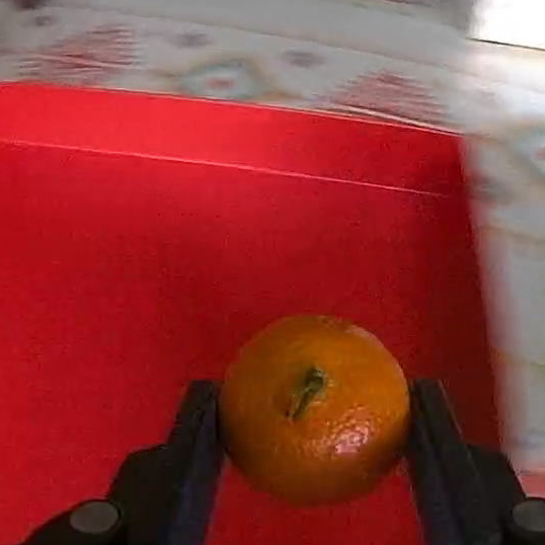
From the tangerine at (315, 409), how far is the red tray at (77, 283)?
Approximately 14.6 cm.
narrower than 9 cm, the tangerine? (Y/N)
Y.
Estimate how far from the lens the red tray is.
Its depth is about 22.1 cm.
